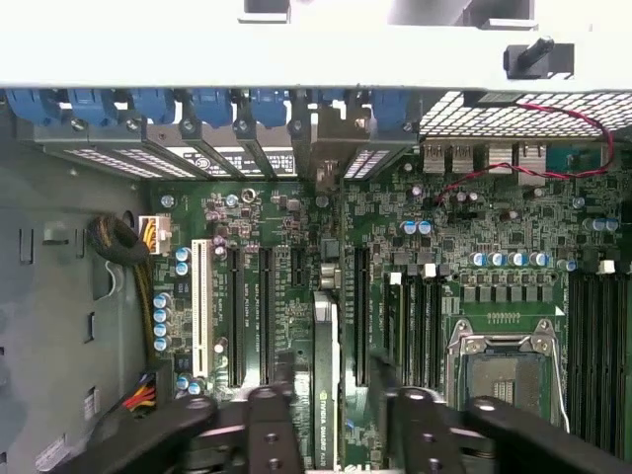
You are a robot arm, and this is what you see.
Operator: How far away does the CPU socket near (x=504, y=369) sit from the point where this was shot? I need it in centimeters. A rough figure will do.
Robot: The range from the camera to the CPU socket near (x=504, y=369) is 26 cm.
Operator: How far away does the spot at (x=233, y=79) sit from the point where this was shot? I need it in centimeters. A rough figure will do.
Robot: The range from the camera to the spot at (x=233, y=79) is 10 cm.
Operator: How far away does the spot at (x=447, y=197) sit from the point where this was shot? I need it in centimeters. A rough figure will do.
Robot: The range from the camera to the spot at (x=447, y=197) is 25 cm.
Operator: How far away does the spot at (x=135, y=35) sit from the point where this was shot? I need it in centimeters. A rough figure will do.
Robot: The range from the camera to the spot at (x=135, y=35) is 10 cm.
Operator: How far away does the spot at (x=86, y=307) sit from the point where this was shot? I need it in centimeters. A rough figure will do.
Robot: The range from the camera to the spot at (x=86, y=307) is 19 cm.
